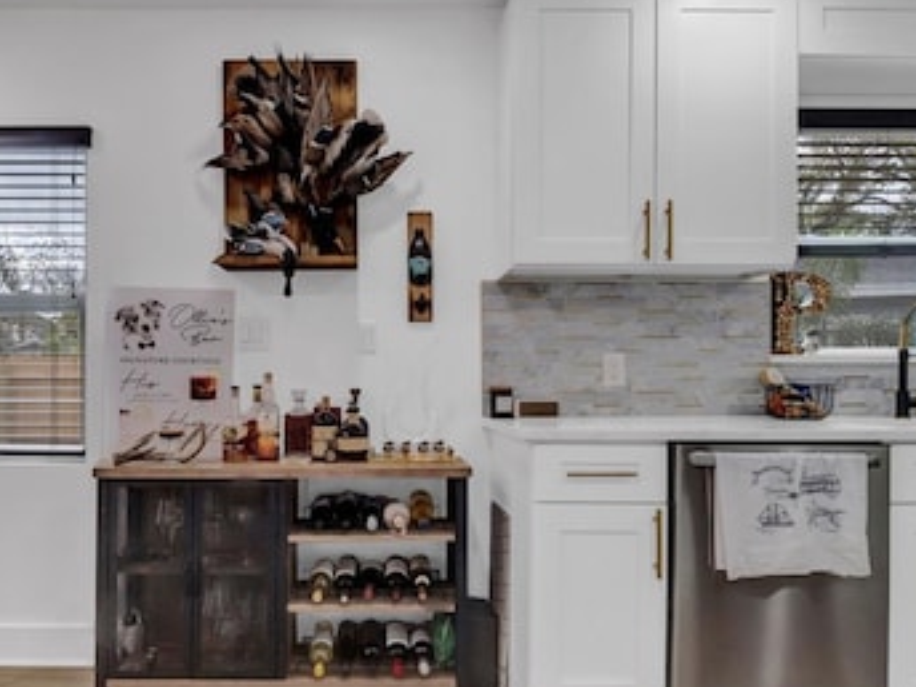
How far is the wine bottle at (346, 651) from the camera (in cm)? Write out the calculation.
Opposite edges: (349, 620), (343, 676)
Real span ≈ 17.8 cm
Apparent span = √((349 - 343)² + (676 - 620)²) = 56 px
Focal length ≈ 940 px
Depth = focal length · real span / apparent span = 940 · 17.8 / 56 = 298.8 cm
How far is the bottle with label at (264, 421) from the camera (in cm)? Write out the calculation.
Opposite edges: (264, 372), (268, 461)
Real span ≈ 28.8 cm
Apparent span = √((268 - 264)² + (461 - 372)²) = 89 px
Depth = focal length · real span / apparent span = 940 · 28.8 / 89 = 304.2 cm
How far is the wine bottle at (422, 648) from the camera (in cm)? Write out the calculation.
Opposite edges: (417, 626), (428, 676)
Real span ≈ 16.1 cm
Apparent span = √((428 - 417)² + (676 - 626)²) = 51 px
Depth = focal length · real span / apparent span = 940 · 16.1 / 51 = 296.7 cm
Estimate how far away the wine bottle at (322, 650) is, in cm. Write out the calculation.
Opposite edges: (322, 621), (320, 679)
Real span ≈ 17.6 cm
Apparent span = √((322 - 320)² + (679 - 621)²) = 58 px
Depth = focal length · real span / apparent span = 940 · 17.6 / 58 = 285.2 cm
